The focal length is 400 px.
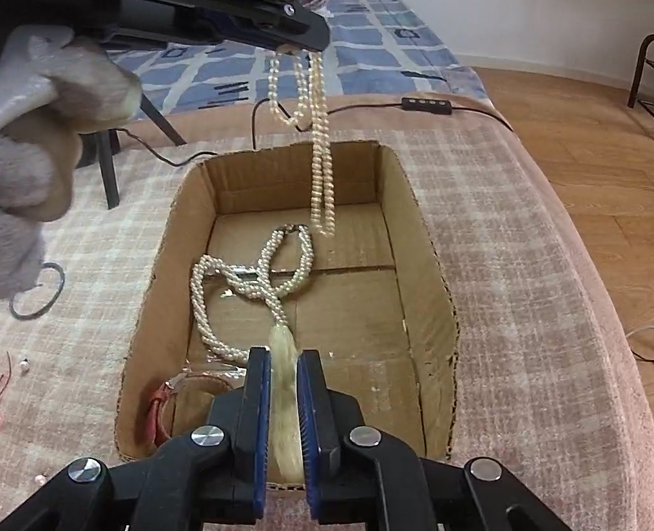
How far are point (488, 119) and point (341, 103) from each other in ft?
0.677

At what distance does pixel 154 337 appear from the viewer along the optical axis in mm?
224

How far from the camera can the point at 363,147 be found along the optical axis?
1.067 ft

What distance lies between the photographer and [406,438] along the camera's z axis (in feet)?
0.703

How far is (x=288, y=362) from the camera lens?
0.152m

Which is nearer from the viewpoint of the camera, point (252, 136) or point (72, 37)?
point (72, 37)

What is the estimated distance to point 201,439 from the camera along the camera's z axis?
7.5cm

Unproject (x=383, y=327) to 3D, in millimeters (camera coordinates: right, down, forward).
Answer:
(40, 43, 273)

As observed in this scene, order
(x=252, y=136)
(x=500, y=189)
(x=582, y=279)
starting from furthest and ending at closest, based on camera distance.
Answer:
1. (x=252, y=136)
2. (x=500, y=189)
3. (x=582, y=279)

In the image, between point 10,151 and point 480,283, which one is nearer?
point 10,151

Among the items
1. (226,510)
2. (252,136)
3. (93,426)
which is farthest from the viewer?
(252,136)

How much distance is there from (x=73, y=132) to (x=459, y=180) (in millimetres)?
368

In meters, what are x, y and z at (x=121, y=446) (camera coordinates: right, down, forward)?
(-0.099, 0.092, 0.164)

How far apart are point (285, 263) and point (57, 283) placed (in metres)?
0.224

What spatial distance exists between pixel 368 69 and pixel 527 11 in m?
1.235

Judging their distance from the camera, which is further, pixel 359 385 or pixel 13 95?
pixel 359 385

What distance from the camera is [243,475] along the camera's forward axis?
6.9 centimetres

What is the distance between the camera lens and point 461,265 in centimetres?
30.9

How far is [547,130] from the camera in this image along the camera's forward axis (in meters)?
1.117

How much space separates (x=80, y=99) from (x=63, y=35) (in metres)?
0.019

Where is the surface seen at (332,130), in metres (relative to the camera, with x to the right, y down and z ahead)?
(0.009, -0.164, 0.466)

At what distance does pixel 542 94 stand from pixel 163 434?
167.0 cm

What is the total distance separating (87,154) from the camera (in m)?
0.466
